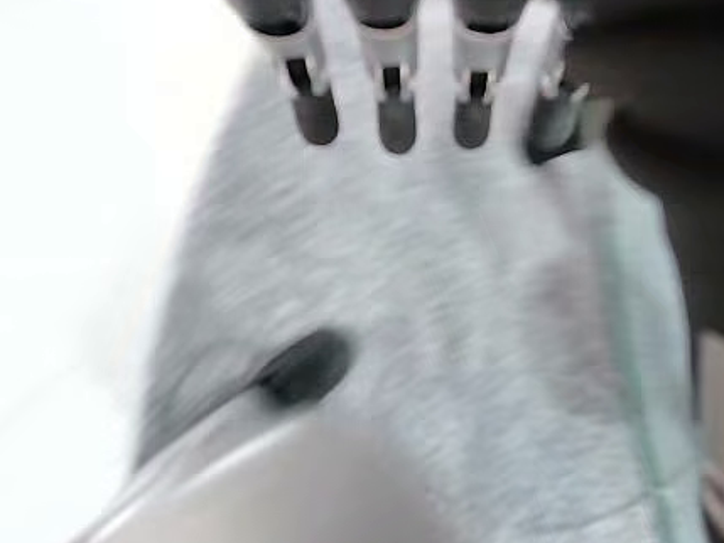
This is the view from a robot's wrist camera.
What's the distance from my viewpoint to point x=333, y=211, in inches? I'd estimate 26.5 in.
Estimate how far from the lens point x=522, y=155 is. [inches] Close to 27.6 in.
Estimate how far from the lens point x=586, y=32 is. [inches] It's about 2.2 in away.
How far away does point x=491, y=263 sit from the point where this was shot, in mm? Roughly 663 mm from the viewpoint.
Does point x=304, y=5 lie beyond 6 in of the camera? no
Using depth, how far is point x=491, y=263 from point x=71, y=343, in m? Somewhere around 0.499 m.
